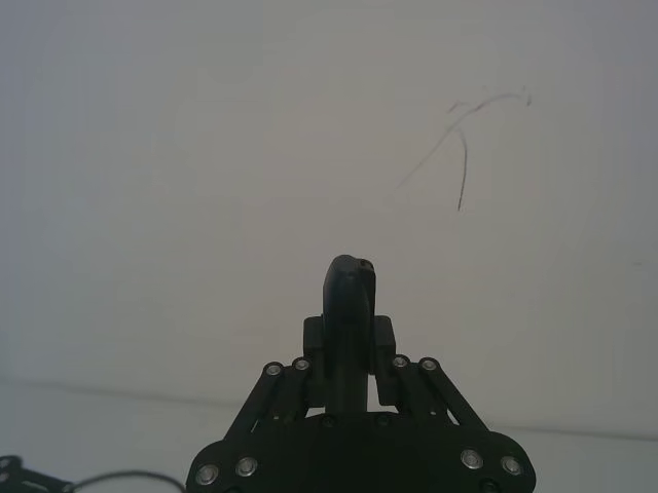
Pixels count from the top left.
Prompt: How far off is the spot at (515, 368) from whoever took this picture?
Response: approx. 44.8 centimetres

Prompt: What's the distance from my viewpoint to the spot at (340, 144)?
Response: approx. 40.5 centimetres

Prompt: How far away does the spot at (70, 294) sit from the point where this was shot?
Response: approx. 46.8 centimetres

Prompt: Identify whichever of the spot at (351, 166) and the spot at (170, 383) lies farther from the camera.
Response: the spot at (170, 383)

Prompt: Give me the depth of the spot at (249, 200).
Response: approx. 42.6 centimetres

Prompt: Estimate how far the spot at (70, 294) lies from the spot at (48, 418) in the physical scene.
Response: approx. 13.7 centimetres

Prompt: I want to know how far the spot at (48, 418) is from the camera.
Response: approx. 44.1 centimetres

